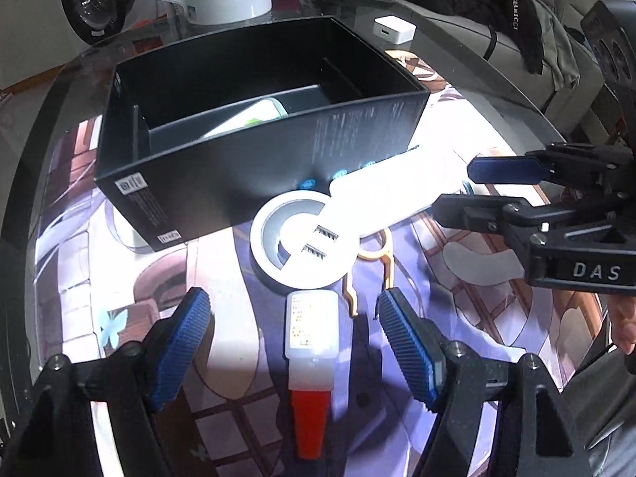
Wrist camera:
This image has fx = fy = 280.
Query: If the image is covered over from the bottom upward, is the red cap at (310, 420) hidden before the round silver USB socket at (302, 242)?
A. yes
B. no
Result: A
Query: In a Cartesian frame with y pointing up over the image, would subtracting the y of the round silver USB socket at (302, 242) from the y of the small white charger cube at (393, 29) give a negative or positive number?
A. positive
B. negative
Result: A
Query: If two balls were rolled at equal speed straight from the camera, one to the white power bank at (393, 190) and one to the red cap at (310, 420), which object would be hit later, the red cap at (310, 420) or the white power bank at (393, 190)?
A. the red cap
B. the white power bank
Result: B
